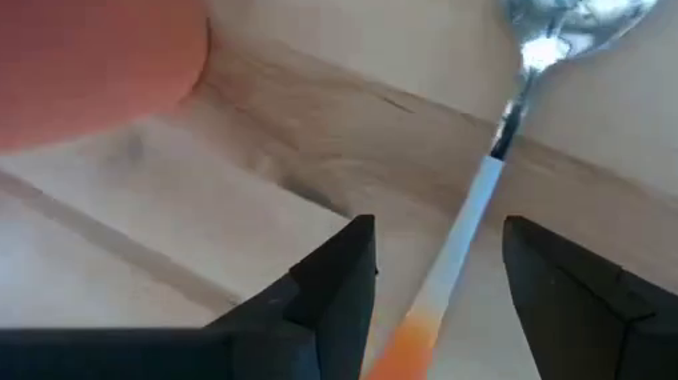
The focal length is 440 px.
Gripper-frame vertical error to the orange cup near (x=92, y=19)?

Up by 5.2 cm

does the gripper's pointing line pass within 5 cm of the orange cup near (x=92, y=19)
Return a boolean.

False

